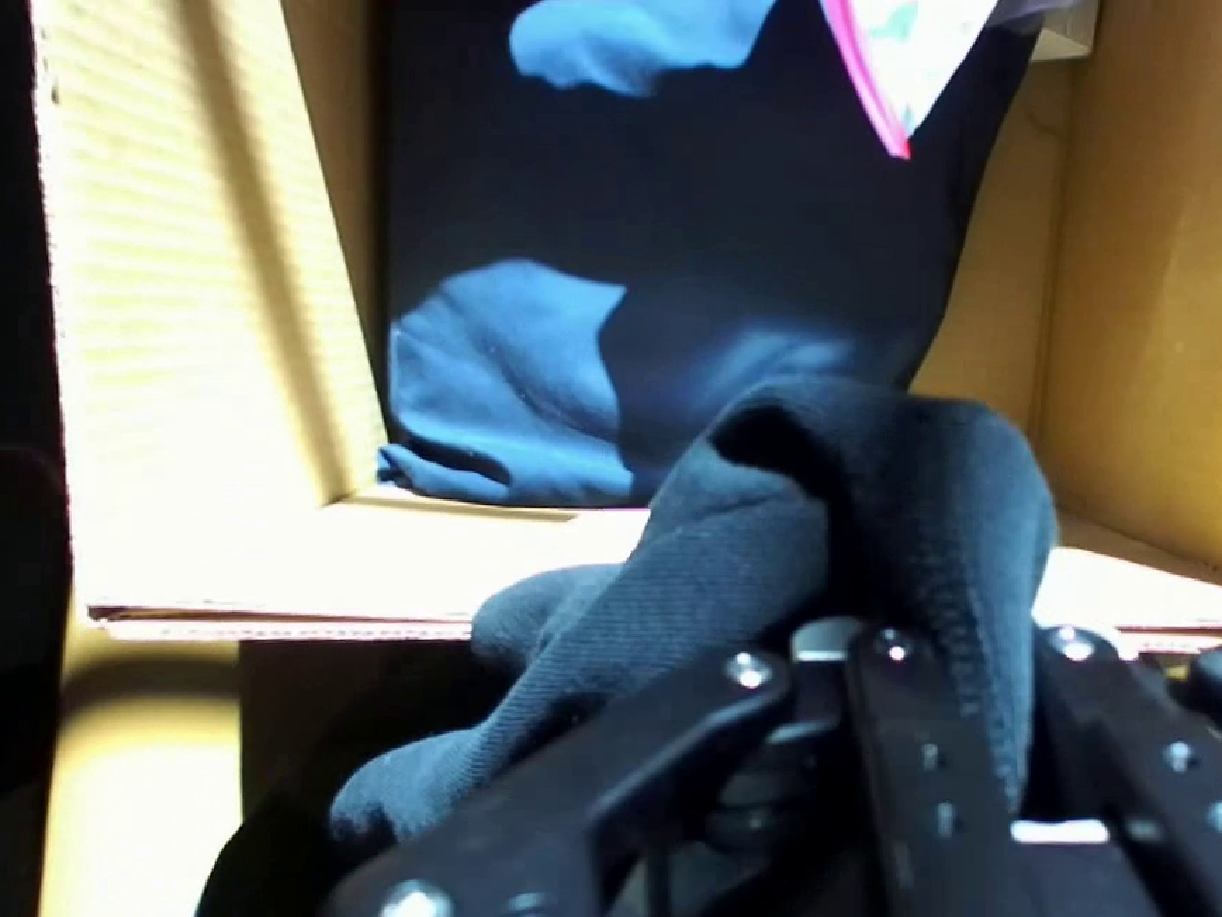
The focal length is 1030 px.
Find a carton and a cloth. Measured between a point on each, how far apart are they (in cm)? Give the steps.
Carton: at (1179, 325), depth ≈ 37.0 cm
Cloth: at (665, 236), depth ≈ 42.9 cm
Offset in the image plane ≈ 19.4 cm
Depth offset = 42.9 - 37.0 = 5.9 cm
Straight-line distance = √(offset in the image plane² + depth offset²) = √(19.4² + 5.9²) = 20.3 cm
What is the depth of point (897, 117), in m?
0.266
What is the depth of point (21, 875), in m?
1.018
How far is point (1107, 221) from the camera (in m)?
0.433
